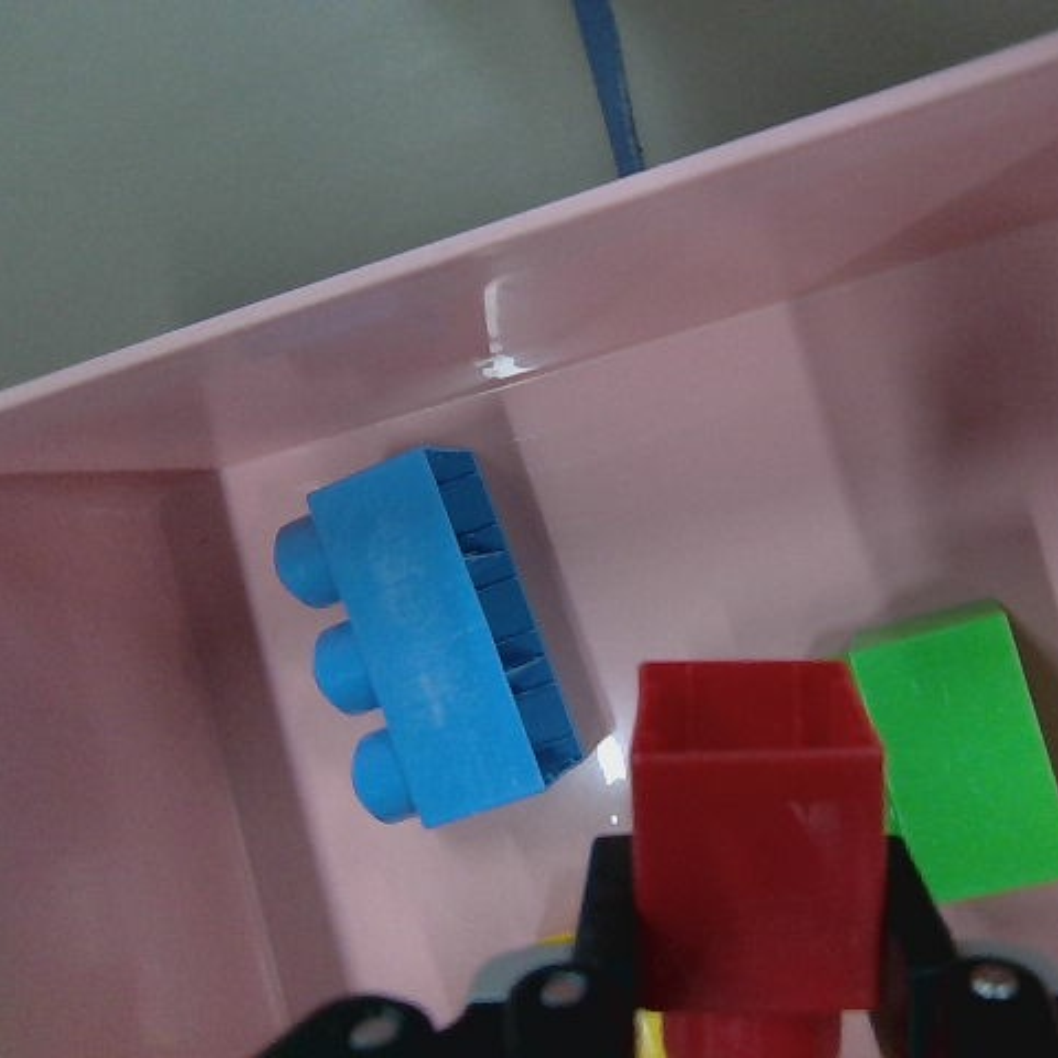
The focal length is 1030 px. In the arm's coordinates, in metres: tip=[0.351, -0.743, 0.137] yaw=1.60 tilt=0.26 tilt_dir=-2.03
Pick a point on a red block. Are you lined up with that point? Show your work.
Red block: pixel (759, 759)
Spot straight below the gripper: (747, 898)
Error right in the image ≈ 0.008 m
Error up in the image ≈ 0.028 m
Image right, in the arm's axes = (cos(yaw), sin(yaw)) = (cos(1.60), sin(1.60)) = (-0.029, 1.000)
Image up, in the arm's axes = (-sin(yaw), cos(yaw)) = (-1.000, -0.029)
Move = error right * image right + error up * image up = 0.008 * (-0.029, 1.000) + 0.028 * (-1.000, -0.029) = (-0.028, 0.007) m
Target = tip + move = (0.351, -0.743) + (-0.028, 0.007) = (0.323, -0.736) m
Distance to move = sqrt((-0.028)^2 + 0.007^2) = 0.029 m
Lined up (within 0.02 m)? 0.029 >= 0.02, so no
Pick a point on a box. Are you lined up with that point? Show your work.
Box: pixel (1008, 329)
Spot straight below the gripper: (747, 898)
Error right in the image ≈ 0.051 m
Error up in the image ≈ 0.109 m
Image right, in the arm's axes = (cos(yaw), sin(yaw)) = (cos(1.60), sin(1.60)) = (-0.029, 1.000)
Image up, in the arm's axes = (-sin(yaw), cos(yaw)) = (-1.000, -0.029)
Move = error right * image right + error up * image up = 0.051 * (-0.029, 1.000) + 0.109 * (-1.000, -0.029) = (-0.110, 0.048) m
Target = tip + move = (0.351, -0.743) + (-0.110, 0.048) = (0.241, -0.695) m
Distance to move = sqrt((-0.110)^2 + 0.048^2) = 0.120 m
Lined up (within 0.02 m)? 0.120 >= 0.02, so no
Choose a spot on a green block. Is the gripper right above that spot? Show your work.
Green block: pixel (973, 794)
Spot straight below the gripper: (747, 898)
Error right in the image ≈ 0.039 m
Error up in the image ≈ -0.005 m (as if seen from straight overhead; perspective puts the point's pixel above the landing spot)
Image right, in the arm's axes = (cos(yaw), sin(yaw)) = (cos(1.60), sin(1.60)) = (-0.029, 1.000)
Image up, in the arm's axes = (-sin(yaw), cos(yaw)) = (-1.000, -0.029)
Move = error right * image right + error up * image up = 0.039 * (-0.029, 1.000) + (-0.005) * (-1.000, -0.029) = (0.004, 0.039) m
Target = tip + move = (0.351, -0.743) + (0.004, 0.039) = (0.355, -0.704) m
Distance to move = sqrt(0.004^2 + 0.039^2) = 0.039 m
Lined up (within 0.02 m)? 0.039 >= 0.02, so no
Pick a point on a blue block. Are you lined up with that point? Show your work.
Blue block: pixel (400, 541)
Spot straight below the gripper: (747, 898)
Error right in the image ≈ -0.105 m
Error up in the image ≈ 0.057 m
Image right, in the arm's axes = (cos(yaw), sin(yaw)) = (cos(1.60), sin(1.60)) = (-0.029, 1.000)
Image up, in the arm's axes = (-sin(yaw), cos(yaw)) = (-1.000, -0.029)
Move = error right * image right + error up * image up = -0.105 * (-0.029, 1.000) + 0.057 * (-1.000, -0.029) = (-0.054, -0.107) m
Target = tip + move = (0.351, -0.743) + (-0.054, -0.107) = (0.297, -0.850) m
Distance to move = sqrt((-0.054)^2 + (-0.107)^2) = 0.120 m
Lined up (within 0.02 m)? 0.120 >= 0.02, so no
